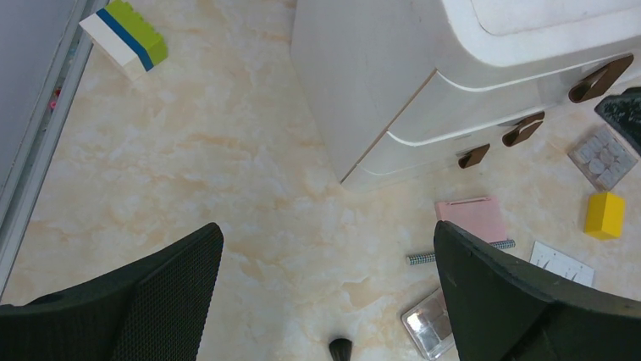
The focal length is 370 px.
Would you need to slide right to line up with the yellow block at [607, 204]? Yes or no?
Yes
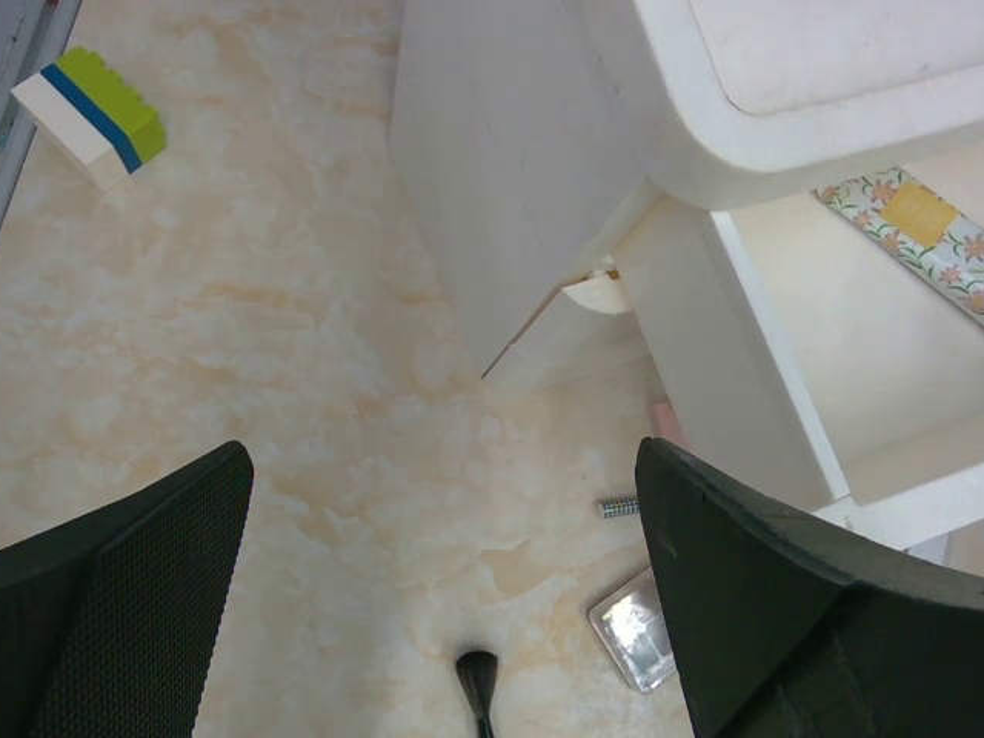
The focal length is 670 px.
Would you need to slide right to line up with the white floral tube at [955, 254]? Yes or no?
Yes
